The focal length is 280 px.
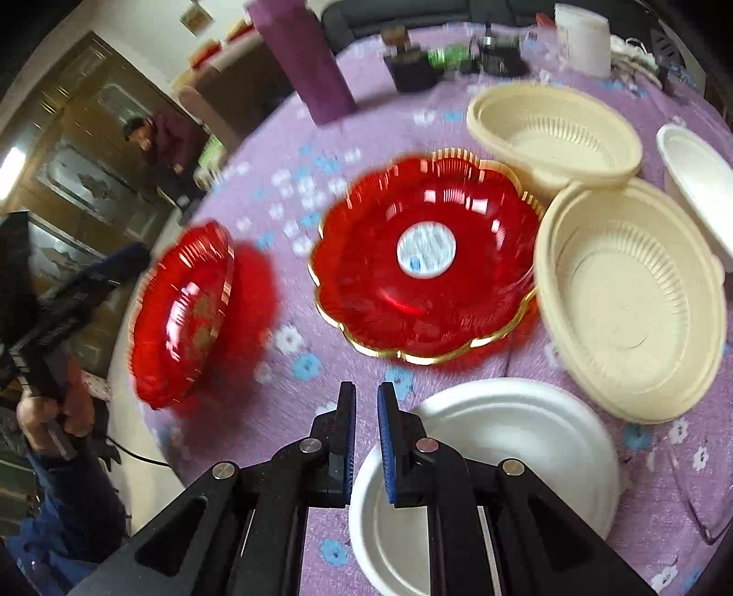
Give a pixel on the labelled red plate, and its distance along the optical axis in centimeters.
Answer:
(426, 257), 19.3 centimeters

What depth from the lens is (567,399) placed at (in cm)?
9.3

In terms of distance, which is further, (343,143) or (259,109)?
(259,109)

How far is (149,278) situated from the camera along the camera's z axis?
283 millimetres

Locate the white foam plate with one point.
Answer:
[546,451]

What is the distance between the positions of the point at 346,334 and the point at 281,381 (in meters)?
0.08

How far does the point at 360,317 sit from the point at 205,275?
203mm

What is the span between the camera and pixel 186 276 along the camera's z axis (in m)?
0.29

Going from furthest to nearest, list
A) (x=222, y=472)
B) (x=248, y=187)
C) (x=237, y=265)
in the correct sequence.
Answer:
(x=248, y=187)
(x=237, y=265)
(x=222, y=472)

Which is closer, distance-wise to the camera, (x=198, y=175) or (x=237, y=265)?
(x=237, y=265)

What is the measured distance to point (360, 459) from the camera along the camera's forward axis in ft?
0.54

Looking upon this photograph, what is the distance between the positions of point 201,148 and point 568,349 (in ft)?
7.42

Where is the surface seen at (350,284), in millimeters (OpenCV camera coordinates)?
(-8, -23, 199)

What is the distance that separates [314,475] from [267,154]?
0.40 meters

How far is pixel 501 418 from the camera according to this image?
0.385ft

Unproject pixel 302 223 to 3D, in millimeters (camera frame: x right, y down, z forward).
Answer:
(-58, -90, 258)

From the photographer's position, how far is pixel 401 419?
3.67 inches

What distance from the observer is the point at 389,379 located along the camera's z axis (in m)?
0.18

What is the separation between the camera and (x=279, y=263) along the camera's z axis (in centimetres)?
25.1
